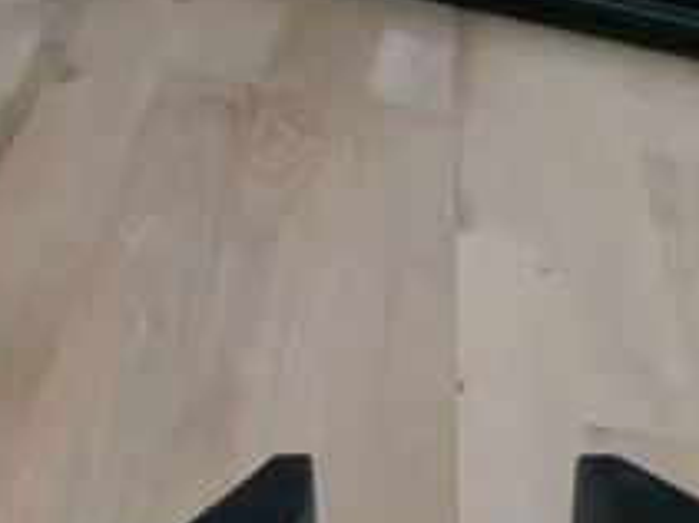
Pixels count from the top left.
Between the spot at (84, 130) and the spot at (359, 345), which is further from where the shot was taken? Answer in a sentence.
Of the spot at (359, 345) and the spot at (84, 130), the one farther from the camera is the spot at (84, 130).

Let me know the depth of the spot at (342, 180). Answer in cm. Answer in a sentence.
From the lens, the spot at (342, 180) is about 47.0 cm away.

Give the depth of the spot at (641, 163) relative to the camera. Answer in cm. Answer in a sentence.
The depth of the spot at (641, 163) is 53.0 cm.

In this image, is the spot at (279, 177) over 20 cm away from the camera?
yes

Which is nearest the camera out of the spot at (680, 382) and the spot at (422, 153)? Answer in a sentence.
Out of the spot at (680, 382) and the spot at (422, 153), closest to the camera is the spot at (680, 382).

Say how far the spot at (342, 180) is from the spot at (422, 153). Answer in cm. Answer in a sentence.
The straight-line distance between the spot at (342, 180) and the spot at (422, 153) is 4.9 cm.

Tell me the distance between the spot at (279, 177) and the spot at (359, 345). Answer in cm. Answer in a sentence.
The Euclidean distance from the spot at (279, 177) to the spot at (359, 345) measures 10.2 cm.

